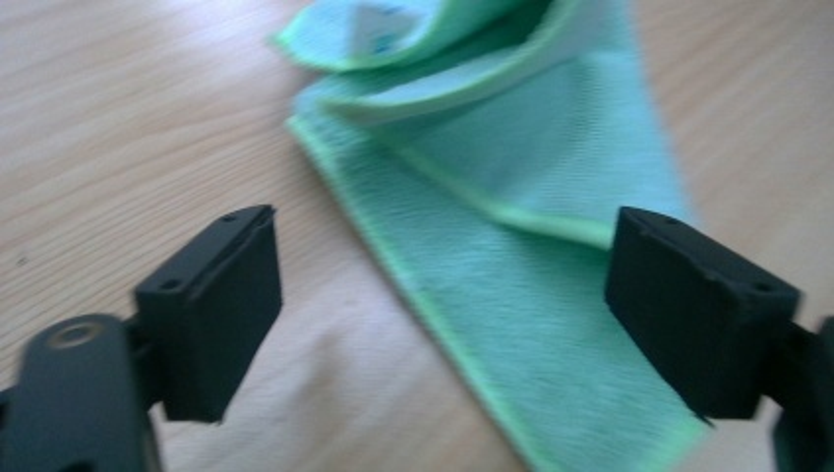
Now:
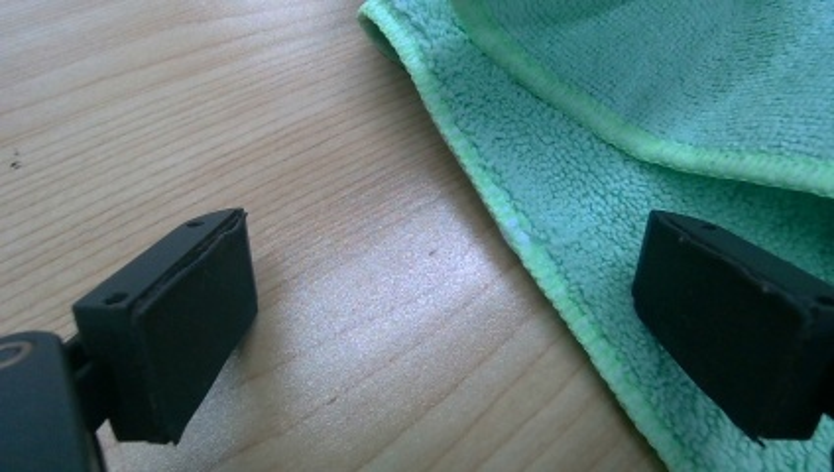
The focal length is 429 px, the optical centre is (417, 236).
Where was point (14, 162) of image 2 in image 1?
[21, 259]
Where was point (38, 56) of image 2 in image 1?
[32, 168]
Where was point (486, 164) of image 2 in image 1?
[388, 234]
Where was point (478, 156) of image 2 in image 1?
[381, 228]
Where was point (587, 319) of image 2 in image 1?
[463, 342]
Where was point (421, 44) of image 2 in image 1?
[335, 149]
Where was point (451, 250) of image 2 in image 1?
[362, 300]
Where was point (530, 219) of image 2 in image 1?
[418, 272]
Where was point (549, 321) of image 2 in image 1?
[435, 346]
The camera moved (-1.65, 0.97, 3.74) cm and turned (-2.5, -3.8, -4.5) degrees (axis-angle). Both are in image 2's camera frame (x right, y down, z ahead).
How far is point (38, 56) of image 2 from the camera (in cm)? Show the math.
In image 1: (32, 168)
Lens distortion: small
Corrected for the turn = (32, 168) rotated by (2.5, 3.8, 4.5) degrees = (84, 125)
Shift in y = 125 - 56 = 69 px
Pixels from centre = 125 - 236 = -111 px
Depth = (focal length * move down - pixels from centre * move ahead) / shift = (429 * 0.97 - (-111) * 3.74) / 69 = (416.13 - (-415.14)) / 69 = 831.27 / 69 = 12.0 cm
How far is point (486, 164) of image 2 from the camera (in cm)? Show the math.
In image 1: (388, 234)
Lens distortion: small
Corrected for the turn = (388, 234) rotated by (2.5, 3.8, 4.5) degrees = (417, 214)
Shift in x = 417 - 486 = -69 px
Pixels from centre = 417 - 417 = 0 px
Depth = (focal length * move right - pixels from centre * move ahead) / shift = (429 * (-1.65) - 0 * 3.74) / (-69) = (-707.85 - 0) / (-69) = -707.85 / (-69) = 10.3 cm
